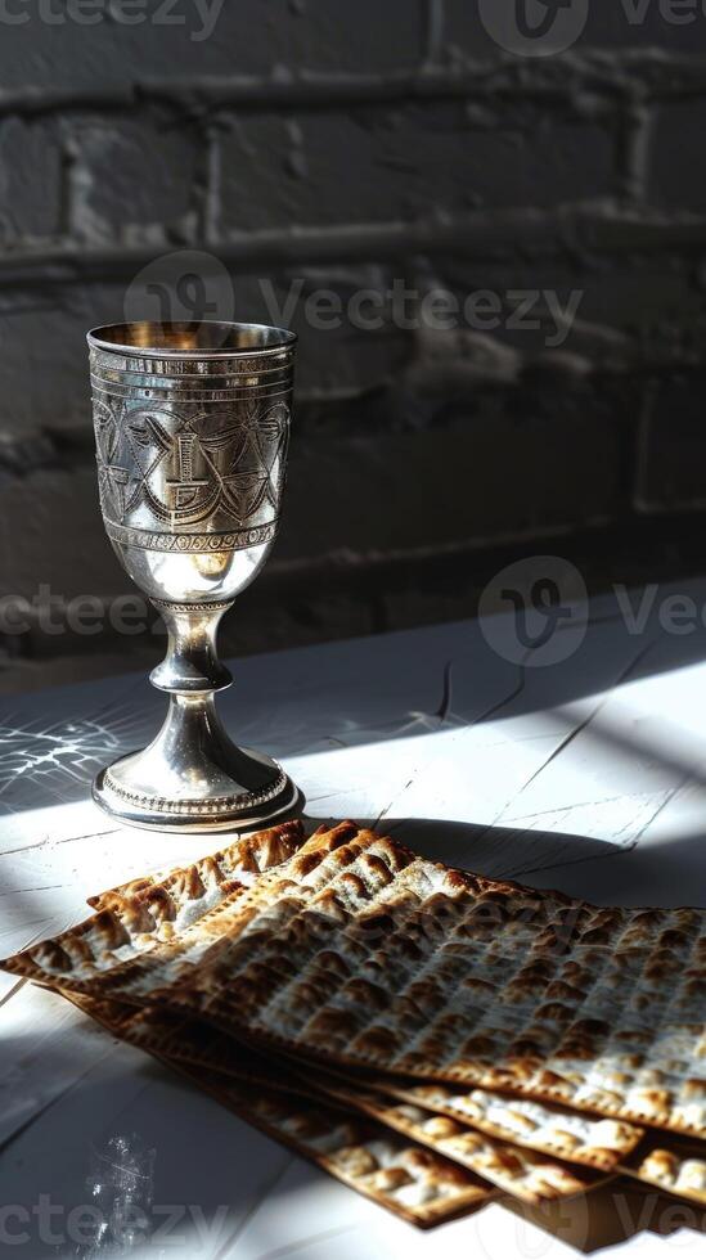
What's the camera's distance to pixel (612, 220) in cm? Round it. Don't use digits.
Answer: ninety-six centimetres
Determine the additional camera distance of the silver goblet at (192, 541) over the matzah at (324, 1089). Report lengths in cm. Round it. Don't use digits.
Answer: twelve centimetres
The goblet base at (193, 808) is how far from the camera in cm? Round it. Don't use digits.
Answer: sixty-eight centimetres
